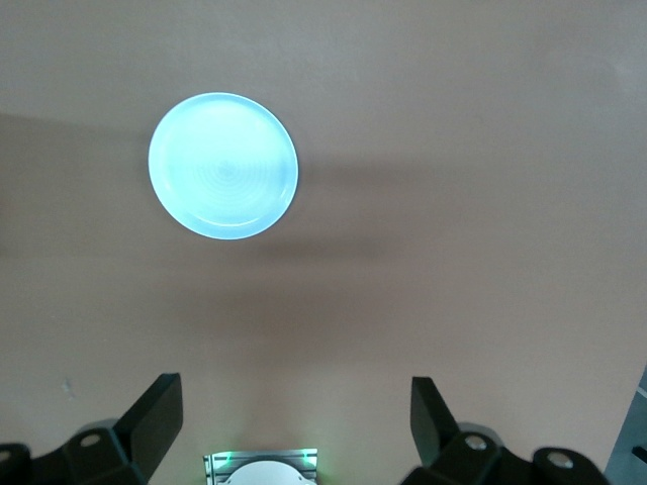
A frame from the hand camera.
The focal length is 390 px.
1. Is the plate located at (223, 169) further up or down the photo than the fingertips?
up
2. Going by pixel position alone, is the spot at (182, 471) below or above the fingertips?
below
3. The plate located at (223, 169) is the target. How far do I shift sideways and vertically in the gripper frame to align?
left by 11.9 centimetres, up by 11.6 centimetres
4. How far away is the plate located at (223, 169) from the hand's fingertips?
~39.9 centimetres
